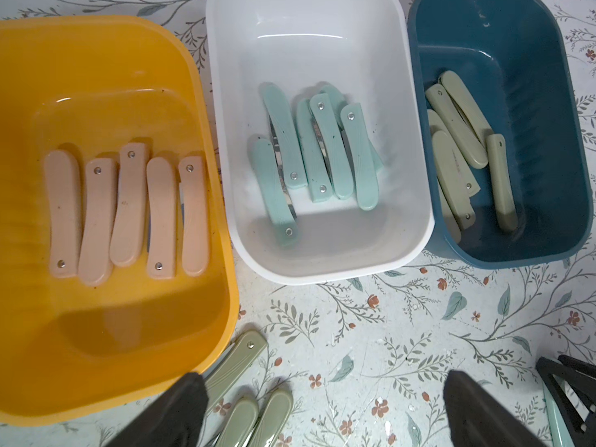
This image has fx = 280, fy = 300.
fingers to the yellow bin @ (82, 85) how far -> About 0.31 m
The gripper should point straight at the blue bin @ (483, 32). How far must it move in each in-plane direction? -> 0.16 m to the right, 0.13 m up
What is the projected distance from the fingertips to the blue bin @ (483, 32) along the approach direction? -> About 0.29 m
